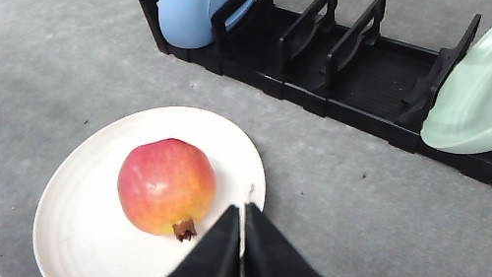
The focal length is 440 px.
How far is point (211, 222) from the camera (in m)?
0.383
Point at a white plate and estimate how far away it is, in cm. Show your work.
Position in the image: (99, 263)
Edge pixels: (42, 273), (237, 126)
Span in the image = sqrt((237 - 42)^2 + (273 - 126)^2) = 244 px
Real span ≈ 20.4 cm
Distance = focal length * real span / span in the image = 440 * 20.4 / 244 = 36.8 cm
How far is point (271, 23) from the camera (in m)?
0.542
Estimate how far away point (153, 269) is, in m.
0.359
